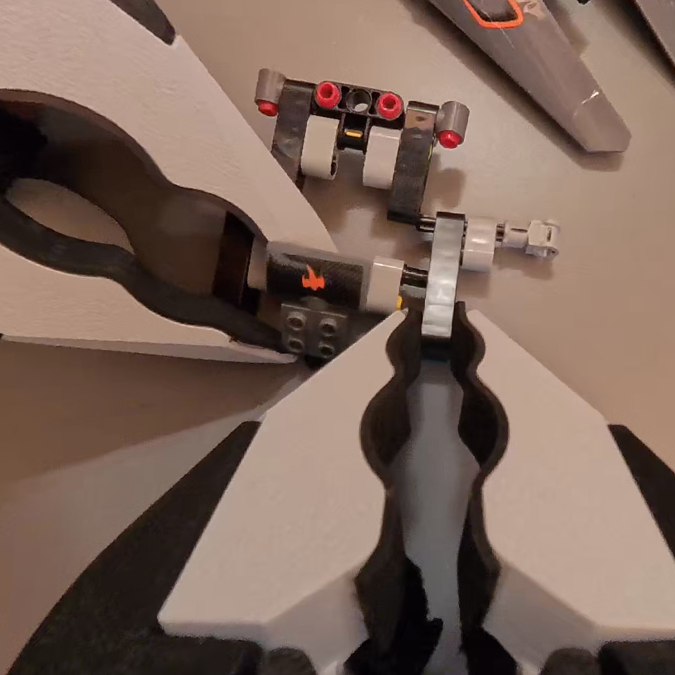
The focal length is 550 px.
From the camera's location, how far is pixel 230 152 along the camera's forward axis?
0.124 meters

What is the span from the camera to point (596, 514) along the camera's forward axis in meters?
0.071

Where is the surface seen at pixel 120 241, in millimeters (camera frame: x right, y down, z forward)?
(-60, -27, 177)

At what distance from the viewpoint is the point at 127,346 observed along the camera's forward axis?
0.449 ft

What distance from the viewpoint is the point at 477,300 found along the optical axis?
153 mm

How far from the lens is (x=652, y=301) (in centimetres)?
14.1

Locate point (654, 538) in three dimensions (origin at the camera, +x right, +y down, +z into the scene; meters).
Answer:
(0.043, 0.027, 0.066)

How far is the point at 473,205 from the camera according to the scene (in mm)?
157

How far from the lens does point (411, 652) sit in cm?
14.0

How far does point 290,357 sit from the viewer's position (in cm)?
15.1

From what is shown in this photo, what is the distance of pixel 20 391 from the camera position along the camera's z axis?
17.7 centimetres
